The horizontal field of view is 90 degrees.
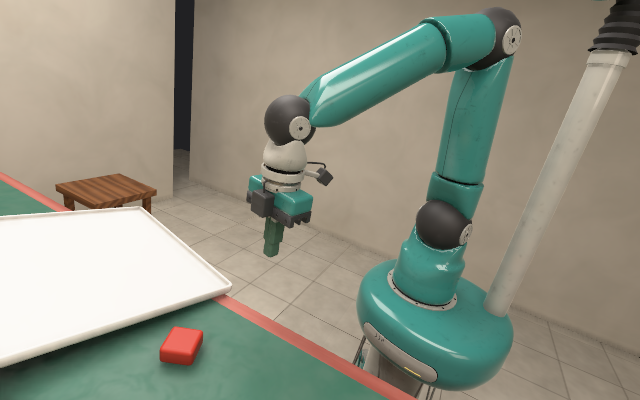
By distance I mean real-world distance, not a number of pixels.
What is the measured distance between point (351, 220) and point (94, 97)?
6.769 ft

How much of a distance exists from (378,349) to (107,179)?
1947 millimetres

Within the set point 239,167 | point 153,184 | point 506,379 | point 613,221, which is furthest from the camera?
point 239,167

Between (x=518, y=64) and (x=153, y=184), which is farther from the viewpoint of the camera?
(x=153, y=184)

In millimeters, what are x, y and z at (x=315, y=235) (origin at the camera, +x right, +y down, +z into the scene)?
(-40, 312, 2804)

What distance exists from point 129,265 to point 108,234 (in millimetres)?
154

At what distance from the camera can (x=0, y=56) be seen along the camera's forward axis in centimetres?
168.4

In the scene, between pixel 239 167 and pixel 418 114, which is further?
pixel 239 167

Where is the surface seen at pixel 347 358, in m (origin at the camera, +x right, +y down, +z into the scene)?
(0.139, 0.801, 1.612)

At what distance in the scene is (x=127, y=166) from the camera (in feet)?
8.22

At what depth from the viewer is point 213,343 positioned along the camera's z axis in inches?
20.50

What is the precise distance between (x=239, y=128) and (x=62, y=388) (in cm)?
279.1

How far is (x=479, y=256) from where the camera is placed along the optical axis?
231.5 centimetres

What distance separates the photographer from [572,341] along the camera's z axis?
205.8cm

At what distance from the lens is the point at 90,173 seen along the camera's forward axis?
227.5 cm

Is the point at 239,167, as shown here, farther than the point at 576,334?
Yes

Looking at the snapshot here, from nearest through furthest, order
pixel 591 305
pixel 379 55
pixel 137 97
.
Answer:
pixel 379 55
pixel 591 305
pixel 137 97

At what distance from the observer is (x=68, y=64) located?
1.96 meters

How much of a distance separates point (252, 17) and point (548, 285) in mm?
3028

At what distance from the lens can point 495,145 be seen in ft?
6.89

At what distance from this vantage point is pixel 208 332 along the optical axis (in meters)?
0.54

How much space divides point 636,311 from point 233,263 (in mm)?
2578

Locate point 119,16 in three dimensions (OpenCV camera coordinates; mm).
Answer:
(-1337, -1223, 2126)
